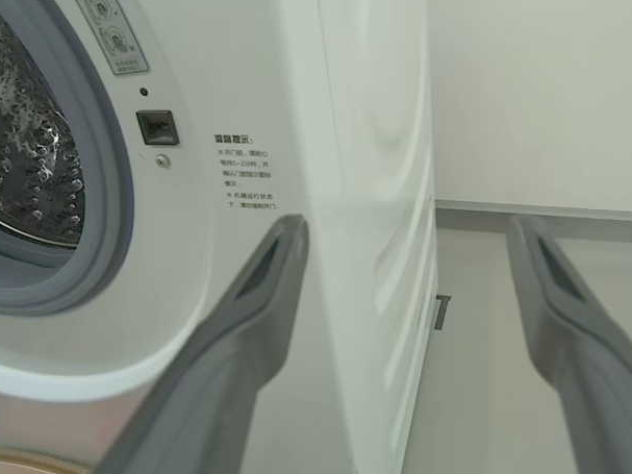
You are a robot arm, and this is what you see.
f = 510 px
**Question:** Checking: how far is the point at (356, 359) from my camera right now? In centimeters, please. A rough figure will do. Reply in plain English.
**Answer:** The z-distance from the camera to the point at (356, 359) is 38 cm.

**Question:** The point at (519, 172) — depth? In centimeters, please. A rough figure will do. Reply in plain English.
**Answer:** The point at (519, 172) is at a depth of 88 cm.

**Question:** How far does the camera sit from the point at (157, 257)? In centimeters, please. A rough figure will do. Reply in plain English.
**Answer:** The point at (157, 257) appears at a camera distance of 37 cm.

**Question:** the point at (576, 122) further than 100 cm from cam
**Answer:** No.

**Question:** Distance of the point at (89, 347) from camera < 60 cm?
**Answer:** Yes.

